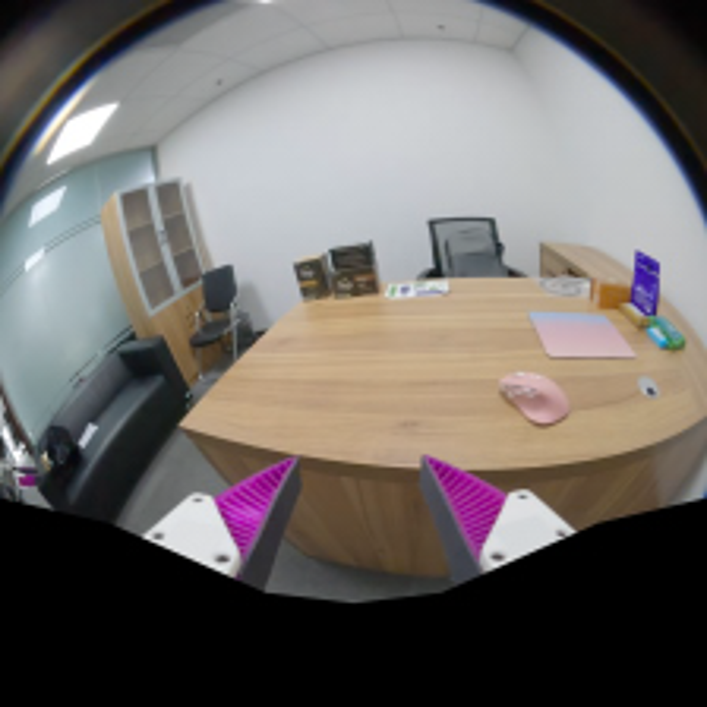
**Does this frame include the pink mouse?**
yep

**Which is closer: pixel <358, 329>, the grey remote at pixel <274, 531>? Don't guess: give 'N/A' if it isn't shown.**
N/A

**Which is the more distant of pixel <162, 437> and pixel <342, 418>?**
pixel <162, 437>

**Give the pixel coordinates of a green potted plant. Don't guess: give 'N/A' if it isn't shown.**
N/A

**Along the viewing direction, how far away is the pink mat? Don't guess: give 'N/A' if it isn't shown.**
1.5 ft

**How far into the scene is pixel <282, 235>, counting from the camera?**
6.8 ft

**Find a black office chair and give the pixel. Don't guess: give 'N/A' if it isn't shown.**
<468, 247>

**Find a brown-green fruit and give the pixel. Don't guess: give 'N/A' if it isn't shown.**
N/A

**Locate a wooden cabinet with one point. Don't guess: give 'N/A' if it isn't shown.**
<156, 247>

